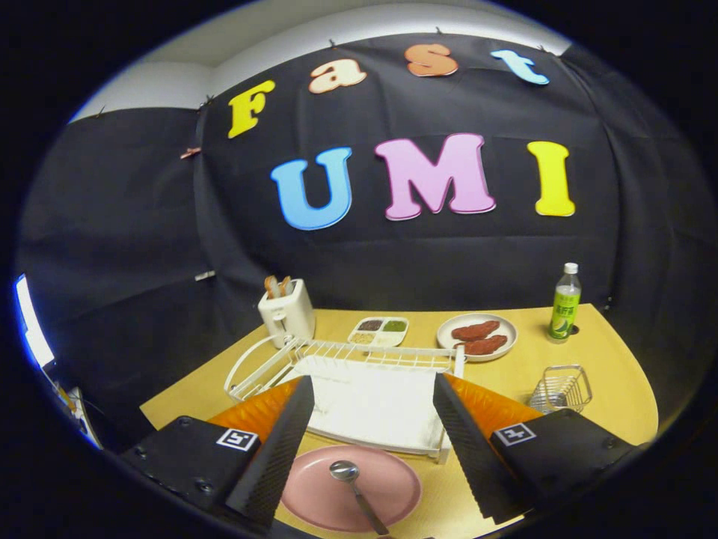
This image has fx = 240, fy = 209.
The green bottle near (565, 302) lies at roughly 38.7 cm from the camera.
Seen from the camera, the white dish rack near (345, 374) lies at a depth of 49.2 cm.
Of pixel (317, 254) and pixel (301, 288), the more distant from the viewpoint is pixel (317, 254).
Depth comparison of the white toaster near (287, 311) and pixel (244, 153): the farther is pixel (244, 153).
Of the pair pixel (266, 246) and pixel (403, 158), the one farther out is pixel (266, 246).
